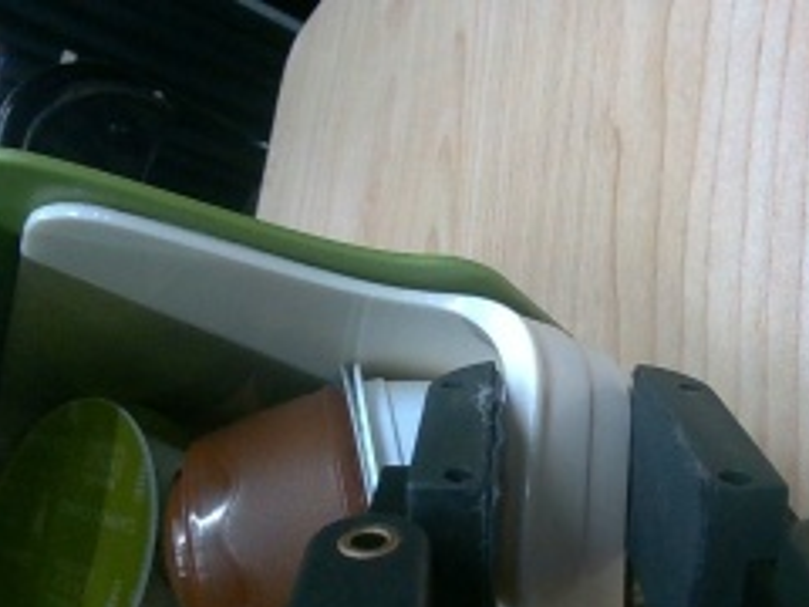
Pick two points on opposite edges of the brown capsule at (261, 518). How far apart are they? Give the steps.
True size ≈ 3.0 cm
Edge pixels: (167, 559), (359, 477)
Size in the image = √((359 - 167)² + (559 - 477)²) = 209 px
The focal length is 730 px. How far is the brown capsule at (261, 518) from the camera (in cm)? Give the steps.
Depth = focal length × true size / size in the image = 730 × 3.0 / 209 = 10.5 cm
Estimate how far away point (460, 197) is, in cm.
25.7
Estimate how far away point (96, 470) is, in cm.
11.6
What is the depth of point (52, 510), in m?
0.120
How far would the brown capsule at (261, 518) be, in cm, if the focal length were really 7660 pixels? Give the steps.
Depth = focal length × true size / size in the image = 7660 × 3.0 / 209 = 110.0 cm
